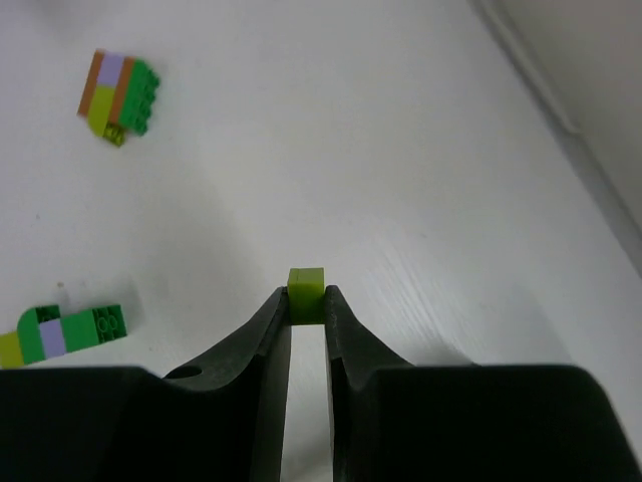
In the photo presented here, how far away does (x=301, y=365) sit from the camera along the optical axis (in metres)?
0.368

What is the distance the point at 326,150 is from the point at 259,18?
152 millimetres

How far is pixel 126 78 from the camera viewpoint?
36.0cm

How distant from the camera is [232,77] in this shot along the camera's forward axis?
39.0 centimetres

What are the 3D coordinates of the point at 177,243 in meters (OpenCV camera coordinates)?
(-0.139, 0.000, 0.378)

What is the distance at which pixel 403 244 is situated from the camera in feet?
1.236

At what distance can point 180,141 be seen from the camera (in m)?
0.386

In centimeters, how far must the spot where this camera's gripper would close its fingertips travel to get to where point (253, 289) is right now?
23.4

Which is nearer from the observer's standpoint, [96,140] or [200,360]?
[200,360]

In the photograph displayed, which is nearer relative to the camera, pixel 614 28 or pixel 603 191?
pixel 614 28

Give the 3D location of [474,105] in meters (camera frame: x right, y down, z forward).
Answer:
(0.149, -0.135, 0.388)

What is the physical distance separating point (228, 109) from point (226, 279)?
16.5 cm

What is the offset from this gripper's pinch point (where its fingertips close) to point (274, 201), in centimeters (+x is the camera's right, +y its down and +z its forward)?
(-4.1, -6.0, 23.1)

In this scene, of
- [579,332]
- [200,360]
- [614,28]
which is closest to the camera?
[200,360]

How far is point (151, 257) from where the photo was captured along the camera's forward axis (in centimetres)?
37.7

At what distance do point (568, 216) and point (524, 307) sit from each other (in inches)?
3.88

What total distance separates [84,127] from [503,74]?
1.369 ft

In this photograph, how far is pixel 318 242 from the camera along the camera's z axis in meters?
0.377

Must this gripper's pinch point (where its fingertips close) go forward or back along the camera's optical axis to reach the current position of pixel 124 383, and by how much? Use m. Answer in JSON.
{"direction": "back", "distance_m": 0.116}

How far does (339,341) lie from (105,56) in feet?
1.283

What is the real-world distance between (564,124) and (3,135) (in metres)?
0.556

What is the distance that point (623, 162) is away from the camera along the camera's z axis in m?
0.371

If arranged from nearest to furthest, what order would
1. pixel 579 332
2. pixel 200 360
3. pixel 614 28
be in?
pixel 200 360
pixel 614 28
pixel 579 332

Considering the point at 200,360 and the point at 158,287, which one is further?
the point at 158,287

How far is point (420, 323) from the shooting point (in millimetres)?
371

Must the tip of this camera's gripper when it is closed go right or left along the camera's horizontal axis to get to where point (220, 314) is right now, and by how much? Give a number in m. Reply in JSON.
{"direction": "left", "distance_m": 0.091}

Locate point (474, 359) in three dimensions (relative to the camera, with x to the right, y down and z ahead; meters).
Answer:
(0.142, 0.108, 0.368)
